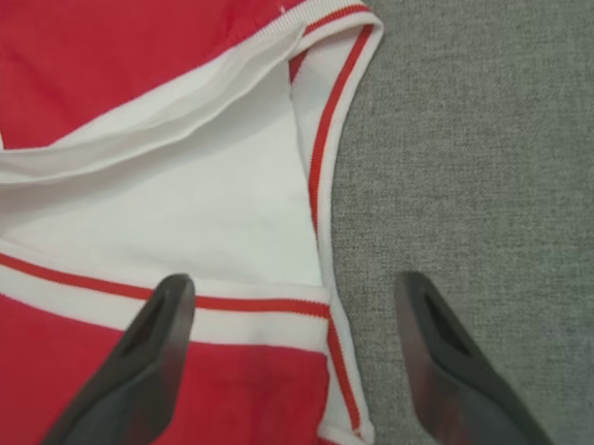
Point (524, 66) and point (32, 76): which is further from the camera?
Point (32, 76)
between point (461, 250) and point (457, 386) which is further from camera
Point (461, 250)
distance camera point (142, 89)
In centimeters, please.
18.0 cm
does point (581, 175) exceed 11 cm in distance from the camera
Yes
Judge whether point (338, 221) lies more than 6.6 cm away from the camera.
Yes
